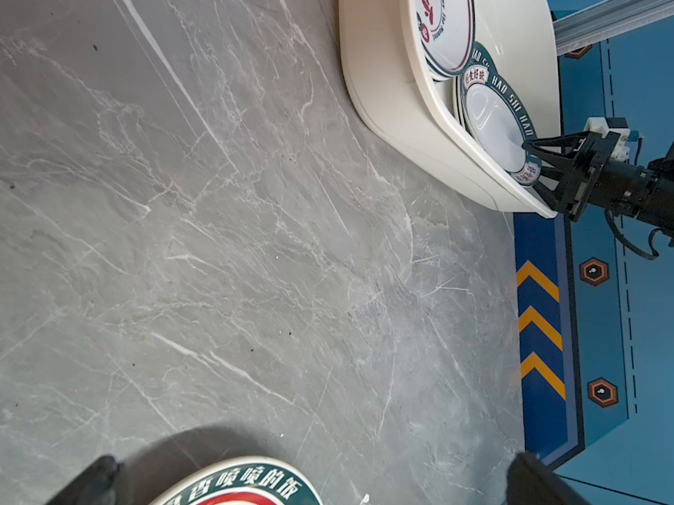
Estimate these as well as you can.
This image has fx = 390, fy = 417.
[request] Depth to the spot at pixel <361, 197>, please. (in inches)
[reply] 14.9 in
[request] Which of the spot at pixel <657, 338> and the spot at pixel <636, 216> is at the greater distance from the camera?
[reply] the spot at pixel <657, 338>
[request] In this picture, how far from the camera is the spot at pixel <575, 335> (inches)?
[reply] 29.0 in
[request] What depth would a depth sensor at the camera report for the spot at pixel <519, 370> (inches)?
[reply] 27.8 in
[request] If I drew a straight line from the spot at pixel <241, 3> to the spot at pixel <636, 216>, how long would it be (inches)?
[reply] 20.0 in
